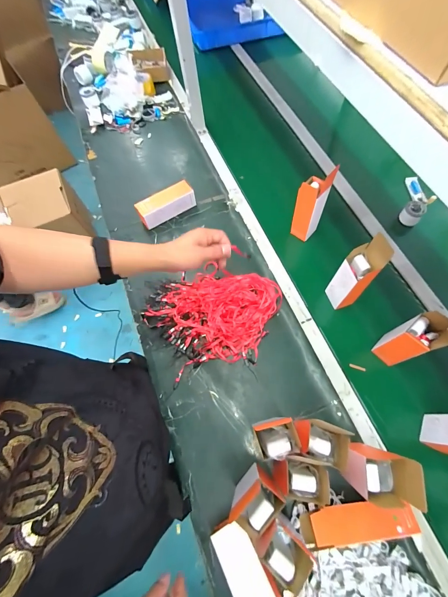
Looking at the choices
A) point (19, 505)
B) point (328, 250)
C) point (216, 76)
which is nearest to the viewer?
point (19, 505)

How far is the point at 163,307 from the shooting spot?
74.5 centimetres

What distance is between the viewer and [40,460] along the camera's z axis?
268 mm

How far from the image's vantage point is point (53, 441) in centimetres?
28.4

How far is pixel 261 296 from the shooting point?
2.436ft

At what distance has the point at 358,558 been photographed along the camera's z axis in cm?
49.0

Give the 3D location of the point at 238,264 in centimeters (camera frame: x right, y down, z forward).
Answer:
(5.3, -10.0, 81.3)

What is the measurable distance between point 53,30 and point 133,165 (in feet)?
3.691

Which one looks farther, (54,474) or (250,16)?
(250,16)

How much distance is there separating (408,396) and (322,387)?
22.7 centimetres

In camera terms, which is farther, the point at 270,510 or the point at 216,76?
the point at 216,76

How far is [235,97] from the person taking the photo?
1219 millimetres

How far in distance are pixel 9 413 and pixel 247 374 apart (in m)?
0.493

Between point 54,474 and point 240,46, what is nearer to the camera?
point 54,474

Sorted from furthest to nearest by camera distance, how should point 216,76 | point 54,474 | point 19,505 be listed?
1. point 216,76
2. point 54,474
3. point 19,505

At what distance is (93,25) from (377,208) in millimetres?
1670

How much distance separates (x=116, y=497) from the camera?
0.314 meters

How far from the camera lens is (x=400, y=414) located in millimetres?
631

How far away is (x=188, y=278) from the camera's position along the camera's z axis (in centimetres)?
80.3

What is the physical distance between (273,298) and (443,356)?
45.6 cm

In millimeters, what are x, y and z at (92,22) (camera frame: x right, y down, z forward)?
(-644, -1392, 1447)

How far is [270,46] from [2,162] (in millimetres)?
1831

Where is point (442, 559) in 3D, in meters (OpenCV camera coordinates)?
(0.436, 0.517, 0.494)
